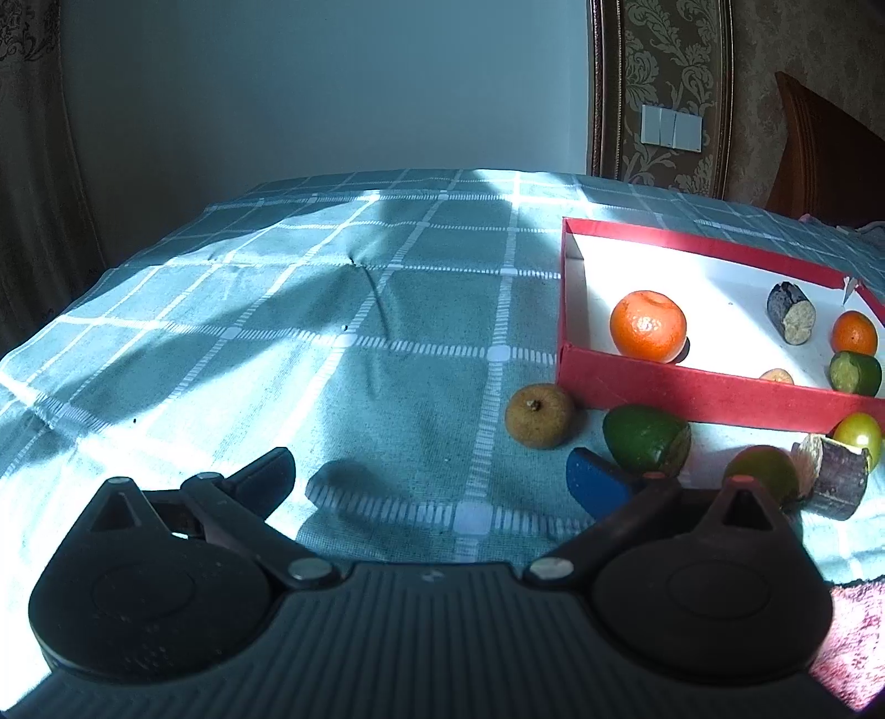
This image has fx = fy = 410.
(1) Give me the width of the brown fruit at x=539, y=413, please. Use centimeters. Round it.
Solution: 3 centimeters
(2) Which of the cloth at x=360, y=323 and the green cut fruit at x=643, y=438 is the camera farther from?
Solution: the cloth
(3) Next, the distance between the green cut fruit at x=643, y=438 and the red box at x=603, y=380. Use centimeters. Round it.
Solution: 4 centimeters
